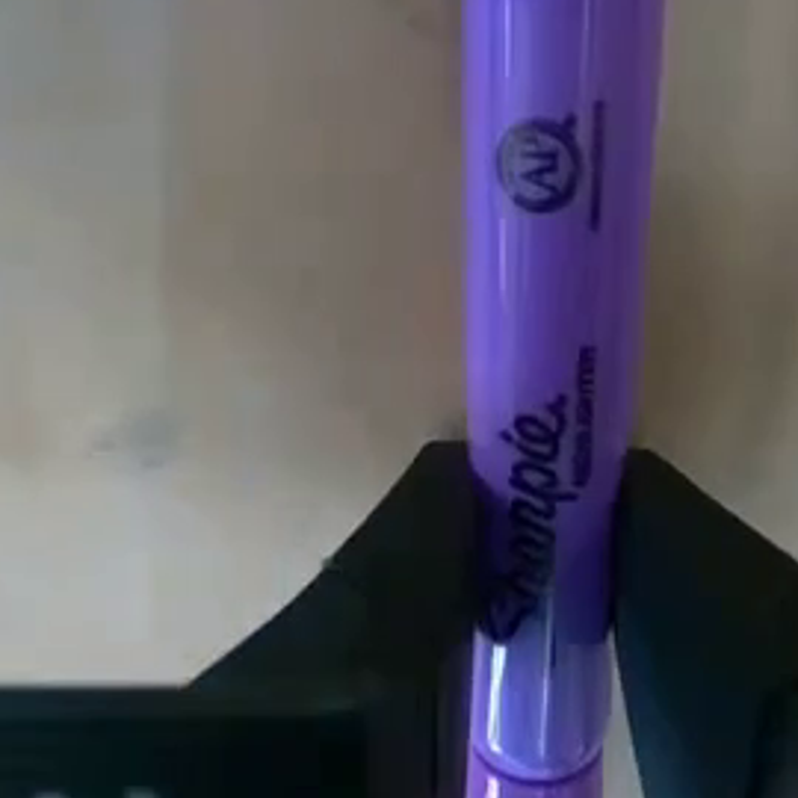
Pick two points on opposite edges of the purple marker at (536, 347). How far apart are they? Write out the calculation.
True size ≈ 1.4 cm
Endpoints: (471, 347), (636, 347)
Size in pixels = 636 − 471 = 165 px
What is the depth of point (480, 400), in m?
0.086
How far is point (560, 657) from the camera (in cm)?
9.0
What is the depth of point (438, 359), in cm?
9.9
